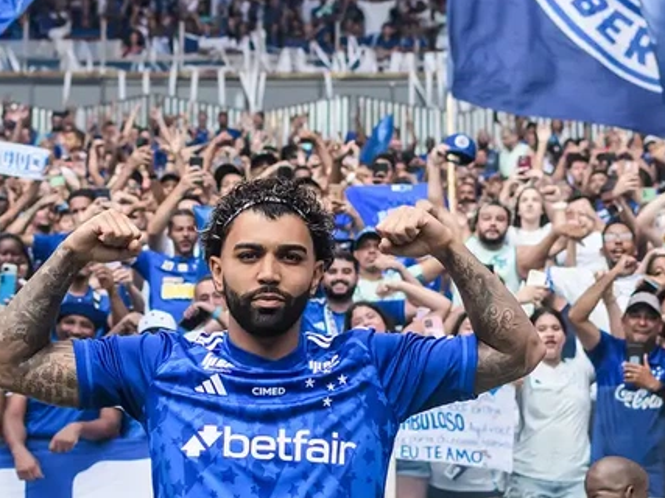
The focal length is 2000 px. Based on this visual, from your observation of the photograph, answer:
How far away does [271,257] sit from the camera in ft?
13.7

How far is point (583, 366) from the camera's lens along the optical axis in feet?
30.3

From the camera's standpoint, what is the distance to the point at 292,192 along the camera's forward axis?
432cm

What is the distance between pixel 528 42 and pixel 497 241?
3.67 feet

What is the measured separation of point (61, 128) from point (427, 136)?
522 centimetres

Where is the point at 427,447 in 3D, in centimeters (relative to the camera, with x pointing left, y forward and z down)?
(-43, 901, 89)

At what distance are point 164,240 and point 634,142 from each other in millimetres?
6901

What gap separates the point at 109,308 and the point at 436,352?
5.83 meters

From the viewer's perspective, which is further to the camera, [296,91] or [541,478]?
[296,91]

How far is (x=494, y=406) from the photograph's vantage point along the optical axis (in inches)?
356

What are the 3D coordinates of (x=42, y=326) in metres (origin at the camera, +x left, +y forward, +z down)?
(0.64, 4.41, 0.17)

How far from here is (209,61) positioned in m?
27.8

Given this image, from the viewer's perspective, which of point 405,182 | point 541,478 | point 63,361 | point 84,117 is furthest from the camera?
point 84,117

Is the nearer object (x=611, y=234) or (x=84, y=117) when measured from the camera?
(x=611, y=234)

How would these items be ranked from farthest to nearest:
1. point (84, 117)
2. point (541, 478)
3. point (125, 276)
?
point (84, 117), point (125, 276), point (541, 478)

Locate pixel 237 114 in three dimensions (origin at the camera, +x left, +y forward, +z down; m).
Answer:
(1.20, 25.20, -1.70)

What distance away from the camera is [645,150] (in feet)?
56.6

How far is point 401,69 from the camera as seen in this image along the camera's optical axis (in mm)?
27048

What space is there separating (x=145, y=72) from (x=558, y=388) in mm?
18351

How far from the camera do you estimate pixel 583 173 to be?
14.6m

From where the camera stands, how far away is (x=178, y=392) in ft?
14.1

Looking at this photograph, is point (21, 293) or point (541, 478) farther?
point (541, 478)

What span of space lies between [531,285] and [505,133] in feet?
36.0
